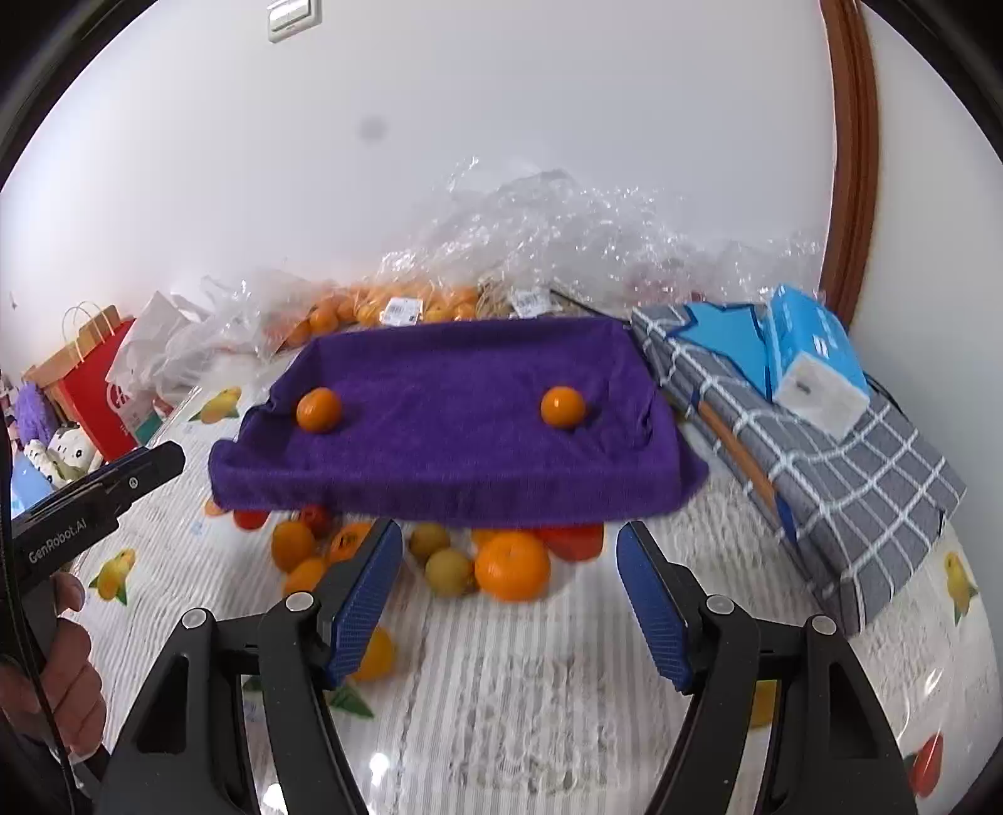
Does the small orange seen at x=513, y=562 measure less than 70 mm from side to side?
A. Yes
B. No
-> A
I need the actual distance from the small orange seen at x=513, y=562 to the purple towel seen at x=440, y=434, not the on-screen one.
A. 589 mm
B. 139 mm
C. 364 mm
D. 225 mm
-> B
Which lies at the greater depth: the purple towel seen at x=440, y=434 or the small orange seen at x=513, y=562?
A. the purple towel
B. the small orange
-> A
